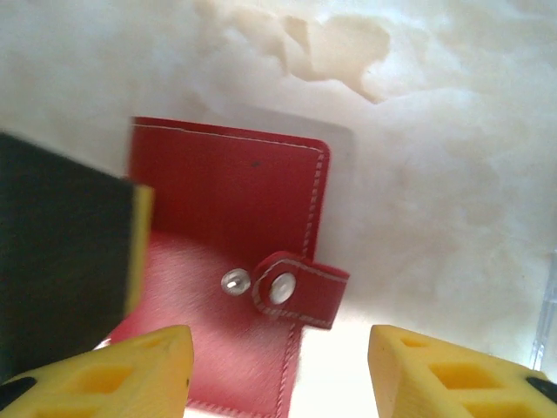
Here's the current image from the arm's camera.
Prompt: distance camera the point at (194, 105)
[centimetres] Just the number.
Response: 13.6

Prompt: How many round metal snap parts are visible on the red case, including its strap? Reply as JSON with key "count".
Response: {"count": 2}

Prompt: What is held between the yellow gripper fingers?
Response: Nothing

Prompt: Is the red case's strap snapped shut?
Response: No, it's unfastened

